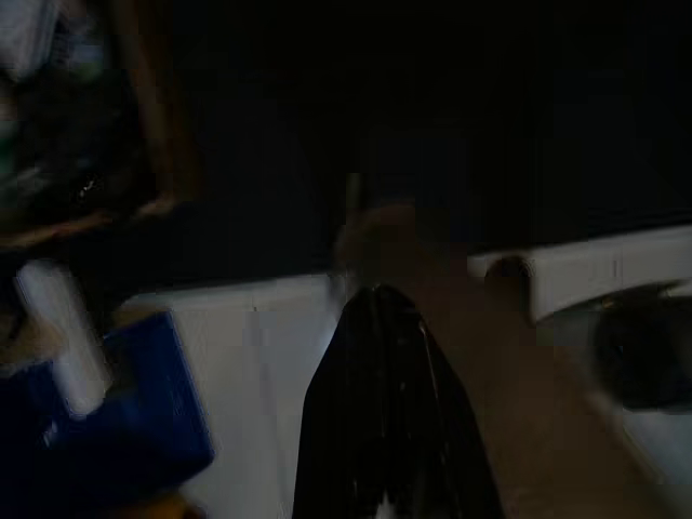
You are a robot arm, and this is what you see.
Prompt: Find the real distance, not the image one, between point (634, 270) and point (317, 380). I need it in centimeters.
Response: 72.8

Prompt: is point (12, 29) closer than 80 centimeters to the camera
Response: Yes

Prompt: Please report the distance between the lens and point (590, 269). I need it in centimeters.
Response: 67.2

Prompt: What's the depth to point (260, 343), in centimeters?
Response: 68.2

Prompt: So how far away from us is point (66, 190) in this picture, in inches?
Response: 20.4

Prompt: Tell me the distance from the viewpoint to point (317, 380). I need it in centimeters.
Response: 8.3

